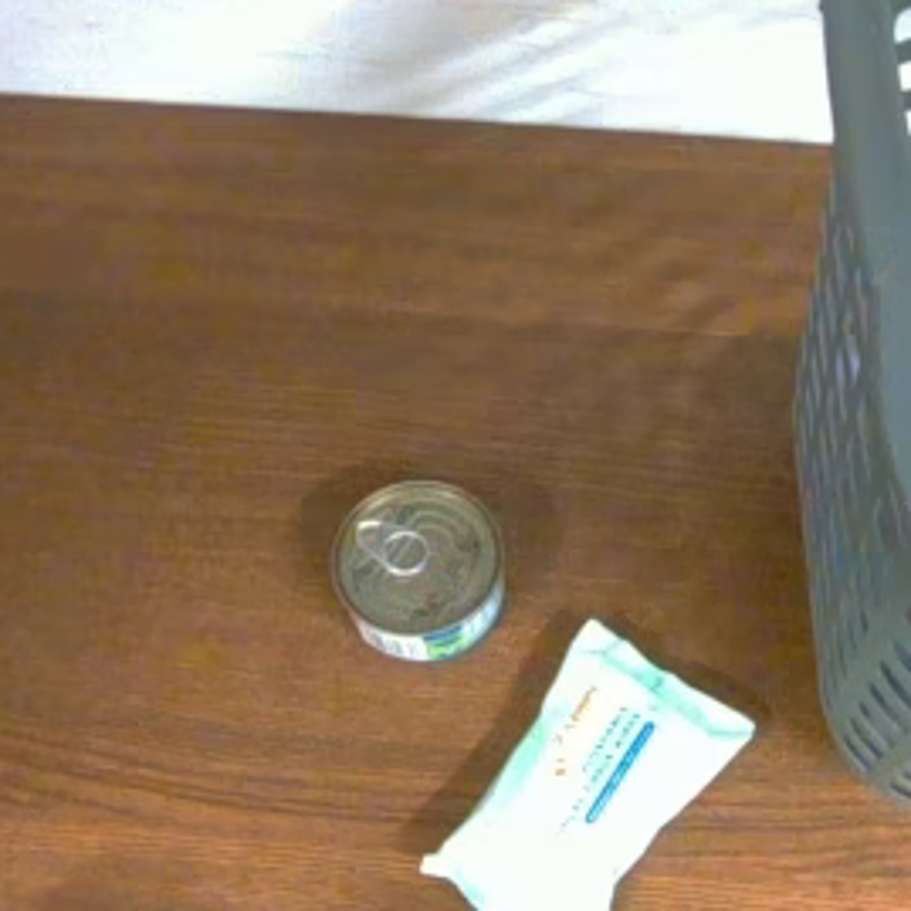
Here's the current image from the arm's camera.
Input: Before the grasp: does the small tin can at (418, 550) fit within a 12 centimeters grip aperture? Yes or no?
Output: Yes.
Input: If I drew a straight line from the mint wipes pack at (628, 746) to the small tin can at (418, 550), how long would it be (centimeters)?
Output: About 12.5 centimeters.
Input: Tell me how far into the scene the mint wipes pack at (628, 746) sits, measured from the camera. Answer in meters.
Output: About 0.449 meters.
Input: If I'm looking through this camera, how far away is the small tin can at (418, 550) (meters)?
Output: About 0.485 meters.
